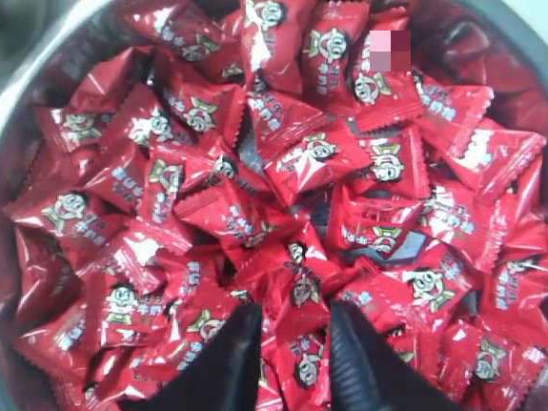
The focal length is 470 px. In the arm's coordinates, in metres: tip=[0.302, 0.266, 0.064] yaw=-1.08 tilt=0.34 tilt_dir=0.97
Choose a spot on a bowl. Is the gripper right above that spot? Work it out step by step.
Bowl: at (475, 40)
Spot straight below the gripper: (319, 284)
Gap right in the picture ≈ 0.053 m
Gap up in the picture ≈ 0.090 m
Picture right, in the arm's axes = (cos(yaw), sin(yaw)) = (cos(-1.08), sin(-1.08)) = (0.471, -0.882)
Picture up, in the arm's axes = (-sin(yaw), cos(yaw)) = (0.882, 0.471)
Move = gap right · picture right + gap up · picture up = 0.053 · (0.471, -0.882) + 0.090 · (0.882, 0.471) = (0.104, -0.004) m
New position = tip + move = (0.302, 0.266) + (0.104, -0.004) = (0.406, 0.262) m
Distance to move = √(0.104² + (-0.004)²) = 0.104 m
Lined up (within 0.02 m)? 0.104 ≥ 0.02, so no
